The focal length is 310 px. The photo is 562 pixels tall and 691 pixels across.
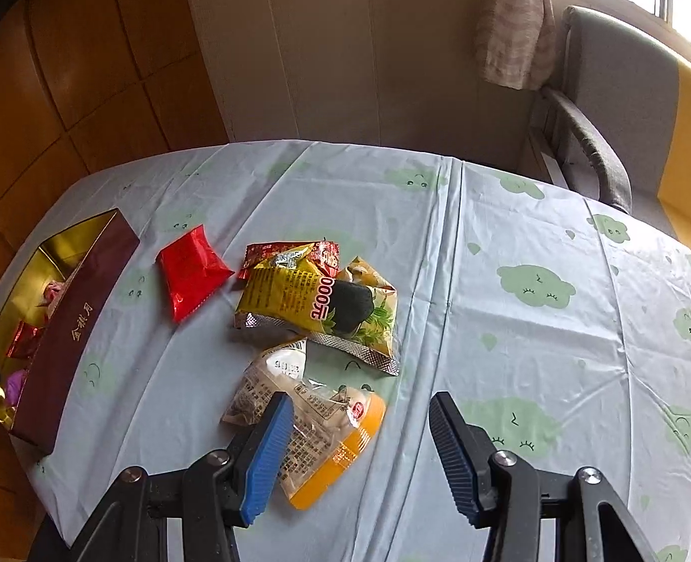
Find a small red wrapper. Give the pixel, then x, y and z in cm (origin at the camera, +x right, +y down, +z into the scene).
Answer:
(324, 256), at (-1.6, -1.8, 23.0)

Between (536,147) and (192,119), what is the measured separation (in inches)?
55.40

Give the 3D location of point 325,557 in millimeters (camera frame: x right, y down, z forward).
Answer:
(-13, 145, 115)

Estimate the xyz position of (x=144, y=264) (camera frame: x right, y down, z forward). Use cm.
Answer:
(-21.5, -2.4, 28.1)

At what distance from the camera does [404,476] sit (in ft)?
0.470

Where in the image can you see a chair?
[634, 115]

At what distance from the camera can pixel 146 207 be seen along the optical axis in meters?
0.364

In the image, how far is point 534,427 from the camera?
5.85 inches

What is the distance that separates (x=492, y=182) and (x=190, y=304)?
1.051 ft

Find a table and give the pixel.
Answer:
(518,246)

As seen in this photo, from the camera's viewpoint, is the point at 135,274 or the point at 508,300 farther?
the point at 135,274

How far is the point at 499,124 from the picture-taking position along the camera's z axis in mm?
980

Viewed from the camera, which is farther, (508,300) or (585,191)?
(585,191)

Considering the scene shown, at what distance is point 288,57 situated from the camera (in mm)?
1031

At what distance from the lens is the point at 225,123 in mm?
1384

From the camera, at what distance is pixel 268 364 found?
16.0 centimetres

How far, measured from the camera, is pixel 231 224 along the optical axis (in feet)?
0.980

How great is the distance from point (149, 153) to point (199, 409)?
1.258m

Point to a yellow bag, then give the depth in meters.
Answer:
(317,301), 0.189 meters

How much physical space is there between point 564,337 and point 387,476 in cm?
16.0

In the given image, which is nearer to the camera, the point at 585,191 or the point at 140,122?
the point at 585,191

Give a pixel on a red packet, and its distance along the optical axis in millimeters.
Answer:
[192,271], 241 millimeters
